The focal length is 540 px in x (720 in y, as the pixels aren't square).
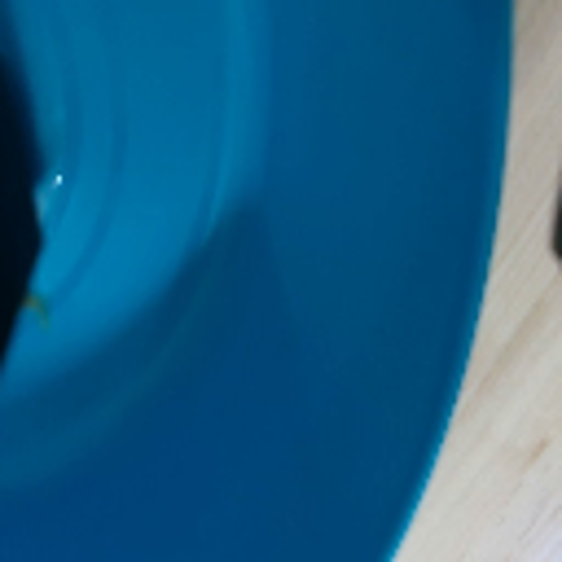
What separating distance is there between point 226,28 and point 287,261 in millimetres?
27

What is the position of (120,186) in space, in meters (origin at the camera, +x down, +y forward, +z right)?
(-0.011, 0.086, -0.025)

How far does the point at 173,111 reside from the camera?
0.272 ft

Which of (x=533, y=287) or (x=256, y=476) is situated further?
(x=533, y=287)

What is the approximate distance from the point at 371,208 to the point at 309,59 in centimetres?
1.8

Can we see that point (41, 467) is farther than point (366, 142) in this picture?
Yes

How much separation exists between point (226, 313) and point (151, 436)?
0.020 metres

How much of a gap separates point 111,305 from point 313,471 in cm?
4.3

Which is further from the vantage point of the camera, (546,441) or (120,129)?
(546,441)

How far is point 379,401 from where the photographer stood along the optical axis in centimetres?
6.5

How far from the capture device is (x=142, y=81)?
8.0 centimetres

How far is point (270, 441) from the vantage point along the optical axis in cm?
7.7

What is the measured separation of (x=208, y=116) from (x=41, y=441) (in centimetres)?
5.0

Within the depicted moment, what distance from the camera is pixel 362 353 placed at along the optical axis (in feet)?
0.221

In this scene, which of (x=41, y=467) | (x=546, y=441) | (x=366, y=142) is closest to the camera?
(x=366, y=142)

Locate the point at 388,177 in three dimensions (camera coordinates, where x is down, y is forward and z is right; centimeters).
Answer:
(-0.9, 6.3, 1.2)

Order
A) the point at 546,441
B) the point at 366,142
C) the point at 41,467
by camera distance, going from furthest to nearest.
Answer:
the point at 546,441
the point at 41,467
the point at 366,142

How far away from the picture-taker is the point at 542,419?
13.6 centimetres

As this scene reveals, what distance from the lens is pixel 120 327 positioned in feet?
0.310

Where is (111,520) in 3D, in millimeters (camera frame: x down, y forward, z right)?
(28, 86, -27)

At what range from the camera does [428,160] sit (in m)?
0.058

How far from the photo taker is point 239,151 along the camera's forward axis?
8.6 cm
